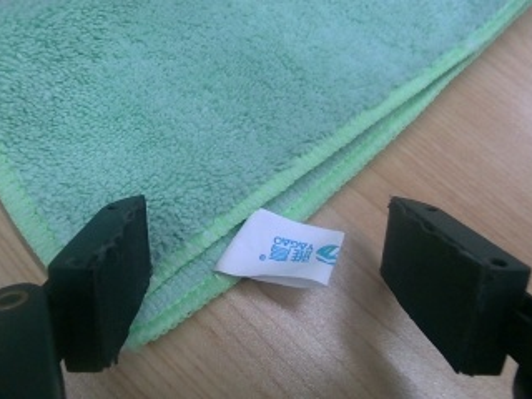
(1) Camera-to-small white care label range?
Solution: 10.0 centimetres
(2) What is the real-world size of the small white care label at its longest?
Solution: 2.8 centimetres
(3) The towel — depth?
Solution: 12.4 centimetres
